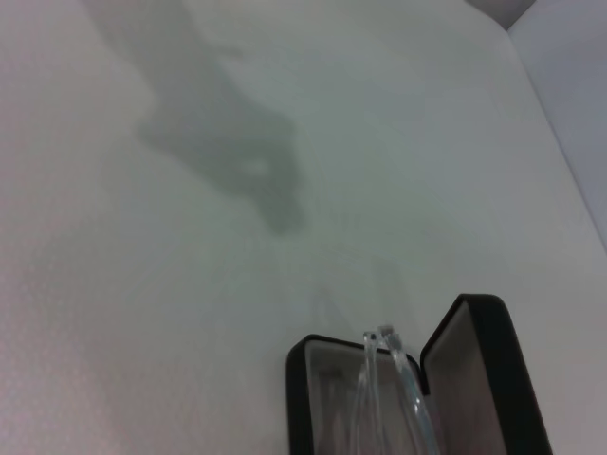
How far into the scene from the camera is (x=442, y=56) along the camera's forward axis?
525 millimetres

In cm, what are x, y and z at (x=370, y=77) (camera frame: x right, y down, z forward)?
(4.6, -11.5, 43.5)

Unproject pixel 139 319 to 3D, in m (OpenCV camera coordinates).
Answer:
(-0.068, 0.036, 0.230)

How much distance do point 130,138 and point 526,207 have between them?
324 mm

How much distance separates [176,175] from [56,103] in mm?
61

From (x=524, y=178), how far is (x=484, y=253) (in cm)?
12.6

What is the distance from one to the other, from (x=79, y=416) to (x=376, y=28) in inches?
15.14

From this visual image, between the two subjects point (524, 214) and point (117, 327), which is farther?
point (524, 214)

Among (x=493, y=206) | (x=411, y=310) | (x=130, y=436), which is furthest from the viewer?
(x=493, y=206)

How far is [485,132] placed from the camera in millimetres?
496

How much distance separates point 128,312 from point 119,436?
0.05 m

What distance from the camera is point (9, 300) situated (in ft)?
0.68

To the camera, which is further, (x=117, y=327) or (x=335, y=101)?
(x=335, y=101)

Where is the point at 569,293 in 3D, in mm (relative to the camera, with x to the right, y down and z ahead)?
(193, 48, 430)

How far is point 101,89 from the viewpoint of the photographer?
279mm

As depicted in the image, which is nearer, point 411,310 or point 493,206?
point 411,310

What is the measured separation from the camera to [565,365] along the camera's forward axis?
0.38m

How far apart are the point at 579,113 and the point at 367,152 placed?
0.847ft

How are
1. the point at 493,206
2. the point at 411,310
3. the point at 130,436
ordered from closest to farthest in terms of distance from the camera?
the point at 130,436, the point at 411,310, the point at 493,206

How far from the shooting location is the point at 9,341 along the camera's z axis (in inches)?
7.88

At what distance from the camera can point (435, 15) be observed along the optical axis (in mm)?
565

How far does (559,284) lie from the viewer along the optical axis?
428mm

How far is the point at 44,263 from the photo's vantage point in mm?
221
